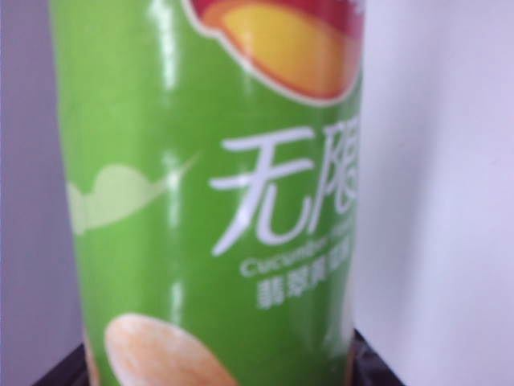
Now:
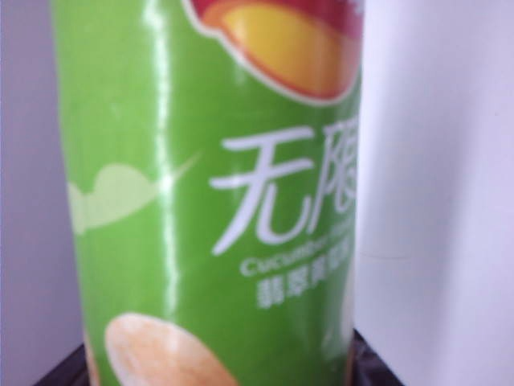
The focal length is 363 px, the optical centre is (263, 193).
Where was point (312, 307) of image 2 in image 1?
moved
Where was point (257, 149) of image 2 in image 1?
moved
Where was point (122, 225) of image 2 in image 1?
moved
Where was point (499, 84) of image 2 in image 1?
[449, 31]
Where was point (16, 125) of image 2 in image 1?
out of view
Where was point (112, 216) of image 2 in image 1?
moved
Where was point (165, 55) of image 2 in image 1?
moved
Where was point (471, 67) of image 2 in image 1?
[423, 14]
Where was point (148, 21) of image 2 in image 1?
moved
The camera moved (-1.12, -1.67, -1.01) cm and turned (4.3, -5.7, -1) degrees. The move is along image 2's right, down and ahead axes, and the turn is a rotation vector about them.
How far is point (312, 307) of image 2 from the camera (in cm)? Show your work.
Same point in image 1: it moved, so can't triangulate
Depth by eye ≈ 7.3 cm
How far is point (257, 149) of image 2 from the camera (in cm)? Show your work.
Same point in image 1: it moved, so can't triangulate
Depth by eye ≈ 6.4 cm
